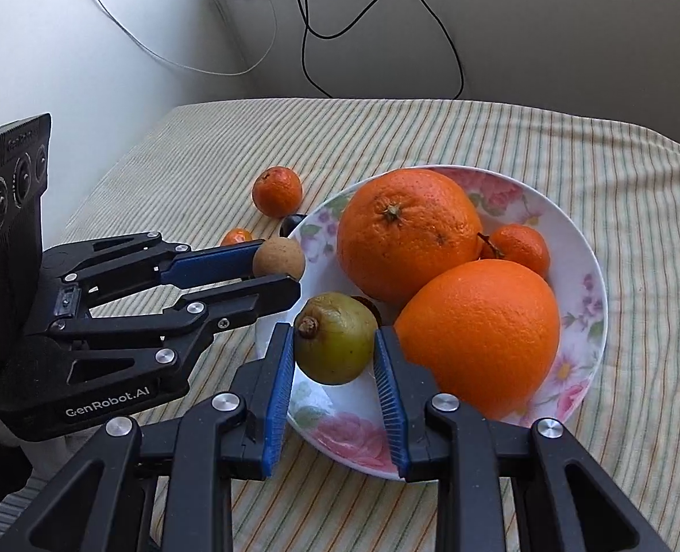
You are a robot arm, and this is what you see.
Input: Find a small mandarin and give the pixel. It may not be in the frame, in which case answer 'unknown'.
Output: x=520, y=248
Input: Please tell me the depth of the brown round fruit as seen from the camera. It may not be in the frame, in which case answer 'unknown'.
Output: Roughly 16.3 cm.
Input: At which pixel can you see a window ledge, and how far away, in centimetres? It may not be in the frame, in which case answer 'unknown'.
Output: unknown
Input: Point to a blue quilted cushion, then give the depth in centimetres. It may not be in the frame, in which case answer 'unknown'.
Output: unknown
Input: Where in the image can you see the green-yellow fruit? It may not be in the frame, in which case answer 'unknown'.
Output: x=334, y=345
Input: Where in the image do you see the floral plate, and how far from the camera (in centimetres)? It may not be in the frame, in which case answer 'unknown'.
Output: x=580, y=250, 15.2 cm
